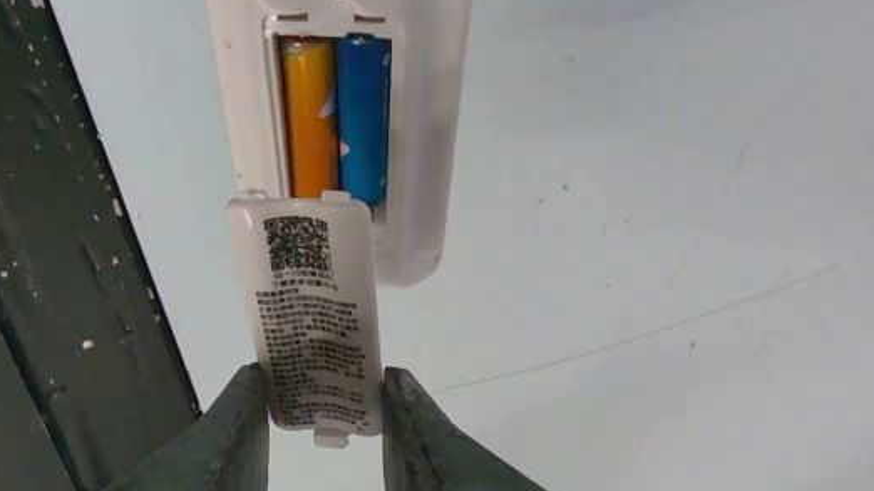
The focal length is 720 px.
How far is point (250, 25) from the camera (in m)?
0.122
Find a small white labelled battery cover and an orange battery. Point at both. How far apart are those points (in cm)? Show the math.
Small white labelled battery cover: at (302, 240), depth ≈ 11.8 cm
Orange battery: at (307, 54), depth ≈ 12.6 cm
Difference across the image ≈ 3.3 cm
Depth difference = 12.6 - 11.8 = 0.8 cm
Distance = sqrt(difference across the image^2 + depth difference^2) = sqrt(3.3^2 + 0.8^2) = 3.4 cm
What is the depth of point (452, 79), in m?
0.135
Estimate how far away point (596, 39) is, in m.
0.269
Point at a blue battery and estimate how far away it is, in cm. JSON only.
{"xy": [362, 51], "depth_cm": 12.6}
